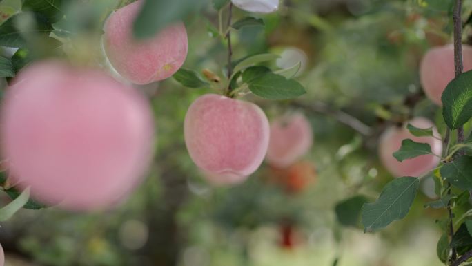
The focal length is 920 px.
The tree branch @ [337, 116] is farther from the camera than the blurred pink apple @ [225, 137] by 57.4 cm.
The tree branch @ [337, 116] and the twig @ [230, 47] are 54.8 cm apart.
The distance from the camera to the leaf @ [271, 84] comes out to 86.6 cm.
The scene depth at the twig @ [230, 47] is 89.5 cm.
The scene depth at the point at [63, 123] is 57.0 cm.
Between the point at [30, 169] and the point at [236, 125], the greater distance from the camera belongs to the point at [236, 125].
